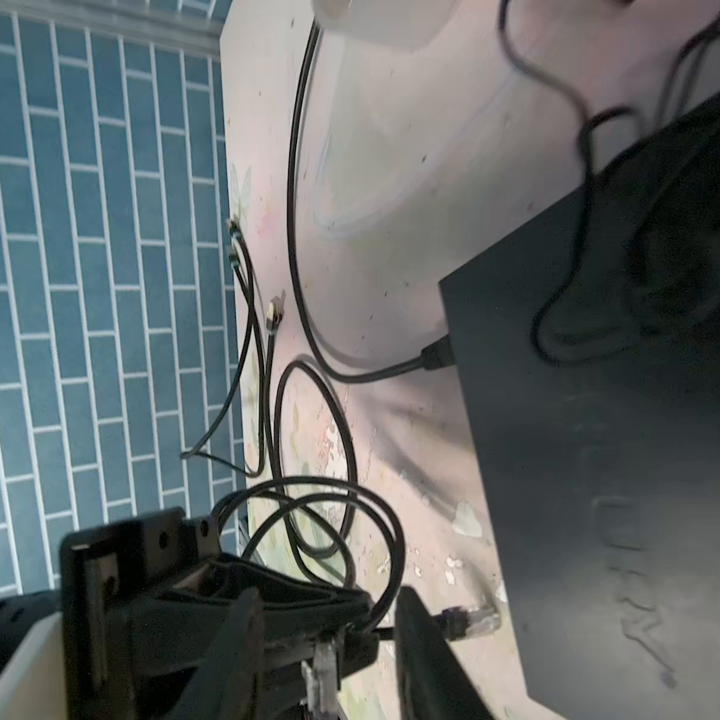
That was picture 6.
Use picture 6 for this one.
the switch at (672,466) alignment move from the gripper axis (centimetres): right by 9.2, then up by 2.1
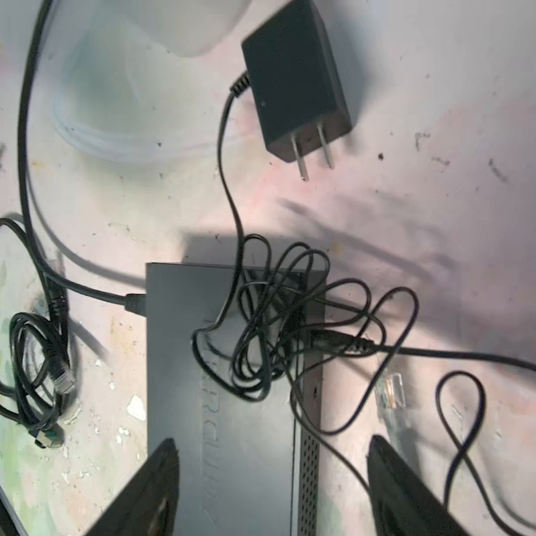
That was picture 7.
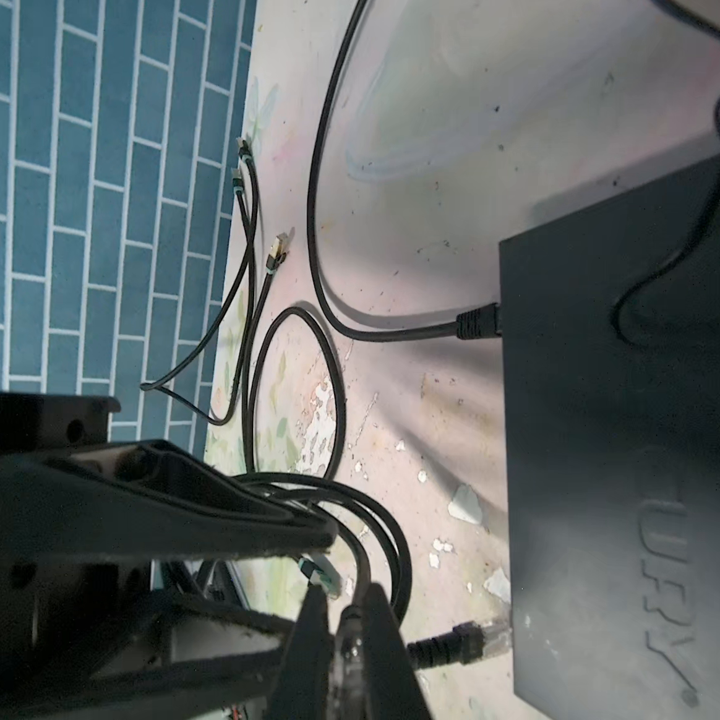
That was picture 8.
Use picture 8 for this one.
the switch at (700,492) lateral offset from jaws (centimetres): right by 9.4
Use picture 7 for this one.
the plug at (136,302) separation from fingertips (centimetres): 13.6
